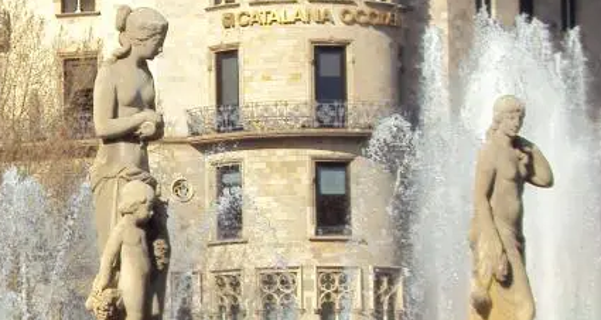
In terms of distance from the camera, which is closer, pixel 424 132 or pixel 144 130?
pixel 144 130

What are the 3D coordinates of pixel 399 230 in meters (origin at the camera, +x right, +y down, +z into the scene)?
(2.46, 1.74, 75.91)

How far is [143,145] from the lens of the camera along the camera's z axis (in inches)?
897

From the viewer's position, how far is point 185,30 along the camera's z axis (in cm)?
7735

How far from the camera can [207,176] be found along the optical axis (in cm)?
7647

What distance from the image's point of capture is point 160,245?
73.7 ft

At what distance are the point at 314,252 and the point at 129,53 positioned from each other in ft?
172

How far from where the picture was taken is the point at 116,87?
891 inches

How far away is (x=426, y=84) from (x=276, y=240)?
6137mm

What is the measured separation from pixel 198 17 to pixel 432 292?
30.0 feet

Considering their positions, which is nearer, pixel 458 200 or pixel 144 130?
pixel 144 130

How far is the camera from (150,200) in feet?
73.3

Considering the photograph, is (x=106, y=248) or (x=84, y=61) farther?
(x=84, y=61)

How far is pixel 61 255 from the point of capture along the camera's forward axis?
236 ft

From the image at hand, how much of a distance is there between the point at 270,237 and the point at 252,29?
5323 mm

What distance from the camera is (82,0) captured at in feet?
257

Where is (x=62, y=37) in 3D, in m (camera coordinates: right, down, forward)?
(-6.07, -3.13, 77.72)

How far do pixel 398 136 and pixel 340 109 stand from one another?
1.64 m

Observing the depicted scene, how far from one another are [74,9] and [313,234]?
8.91 m

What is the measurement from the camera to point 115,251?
2238 centimetres

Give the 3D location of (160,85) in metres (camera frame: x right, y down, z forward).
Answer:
(-3.54, -1.88, 76.94)
